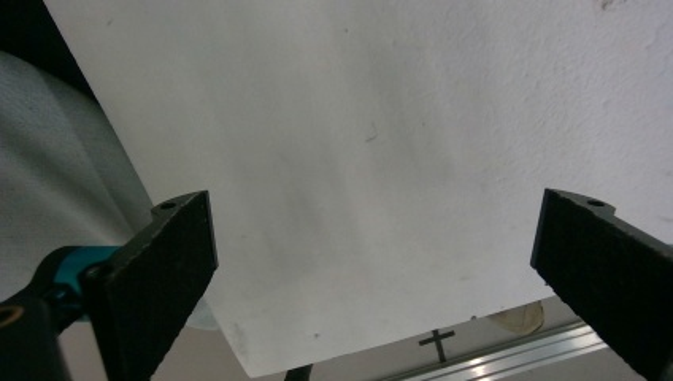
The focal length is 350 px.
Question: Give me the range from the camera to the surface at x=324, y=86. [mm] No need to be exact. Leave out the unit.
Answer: 137

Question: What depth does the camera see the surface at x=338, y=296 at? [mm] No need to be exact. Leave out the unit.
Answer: 164

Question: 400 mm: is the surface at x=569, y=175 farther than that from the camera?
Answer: no

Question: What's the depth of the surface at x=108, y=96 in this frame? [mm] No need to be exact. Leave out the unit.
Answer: 134

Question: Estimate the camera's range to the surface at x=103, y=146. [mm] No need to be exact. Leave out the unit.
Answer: 232

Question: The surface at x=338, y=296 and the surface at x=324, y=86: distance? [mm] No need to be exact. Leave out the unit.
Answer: 96

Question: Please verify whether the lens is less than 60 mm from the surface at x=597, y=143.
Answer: no

